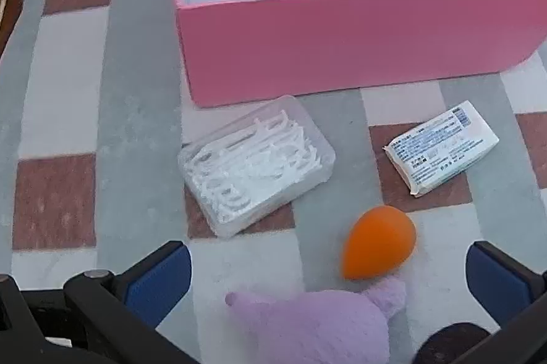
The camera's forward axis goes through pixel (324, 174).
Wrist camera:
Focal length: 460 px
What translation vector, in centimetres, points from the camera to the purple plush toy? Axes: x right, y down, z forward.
(-0.1, 10.4, 24.0)
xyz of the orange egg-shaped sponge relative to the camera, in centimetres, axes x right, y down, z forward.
(3.4, 6.2, 27.2)
